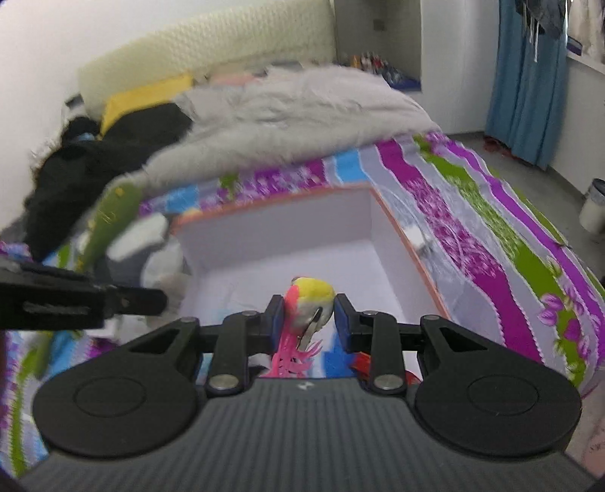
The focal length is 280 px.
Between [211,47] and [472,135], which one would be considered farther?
[472,135]

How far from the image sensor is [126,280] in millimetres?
364

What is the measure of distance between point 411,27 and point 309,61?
2.354ft

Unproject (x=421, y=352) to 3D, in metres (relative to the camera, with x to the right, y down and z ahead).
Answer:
(0.038, 0.040, 0.083)

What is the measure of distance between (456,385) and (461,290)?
37.7 centimetres

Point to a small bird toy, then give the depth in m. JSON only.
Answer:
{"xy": [312, 299], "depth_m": 0.144}

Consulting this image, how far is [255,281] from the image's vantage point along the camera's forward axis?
440mm

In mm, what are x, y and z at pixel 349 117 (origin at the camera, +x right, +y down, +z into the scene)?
(125, -340, 772)

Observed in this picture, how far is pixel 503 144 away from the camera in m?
1.771

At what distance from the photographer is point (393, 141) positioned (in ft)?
2.305

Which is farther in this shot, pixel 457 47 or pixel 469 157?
pixel 457 47

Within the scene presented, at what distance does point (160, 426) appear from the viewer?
0.126 ft

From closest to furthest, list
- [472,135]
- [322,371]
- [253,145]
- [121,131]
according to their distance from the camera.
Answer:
1. [322,371]
2. [253,145]
3. [121,131]
4. [472,135]

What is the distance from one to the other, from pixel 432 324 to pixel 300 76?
120.4 cm

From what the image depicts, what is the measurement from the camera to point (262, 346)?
0.090 meters

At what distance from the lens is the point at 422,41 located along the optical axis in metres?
1.297

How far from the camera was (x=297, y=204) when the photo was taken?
16.30 inches

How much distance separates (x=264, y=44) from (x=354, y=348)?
6.242ft
